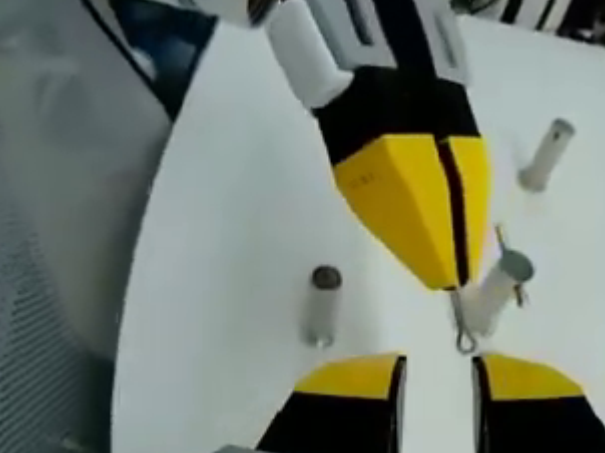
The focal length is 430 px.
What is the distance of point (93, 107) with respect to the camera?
0.26 metres

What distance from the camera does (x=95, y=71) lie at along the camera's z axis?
0.25m

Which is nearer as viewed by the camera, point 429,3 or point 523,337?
point 429,3

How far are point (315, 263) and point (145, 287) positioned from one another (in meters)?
0.11

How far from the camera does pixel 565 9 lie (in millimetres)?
1680

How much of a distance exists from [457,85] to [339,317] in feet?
0.49

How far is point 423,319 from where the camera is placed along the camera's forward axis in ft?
0.78

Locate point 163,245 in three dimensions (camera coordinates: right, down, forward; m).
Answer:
(-0.090, 0.014, 0.262)

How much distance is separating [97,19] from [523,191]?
1.149 feet

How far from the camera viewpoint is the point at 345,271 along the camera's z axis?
0.26 m

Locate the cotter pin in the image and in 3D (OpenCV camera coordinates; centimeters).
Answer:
[469,319], at (9.2, 5.5, 22.5)

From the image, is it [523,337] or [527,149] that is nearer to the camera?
[523,337]

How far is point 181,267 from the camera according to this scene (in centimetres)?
25.4

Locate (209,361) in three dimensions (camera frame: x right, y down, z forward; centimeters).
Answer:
(-5.4, 7.3, 22.0)

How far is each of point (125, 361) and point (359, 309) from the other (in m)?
0.14

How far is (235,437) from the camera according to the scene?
19.5 centimetres

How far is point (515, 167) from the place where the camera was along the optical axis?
1.062 feet

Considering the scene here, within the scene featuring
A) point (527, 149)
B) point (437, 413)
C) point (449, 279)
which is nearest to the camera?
point (449, 279)
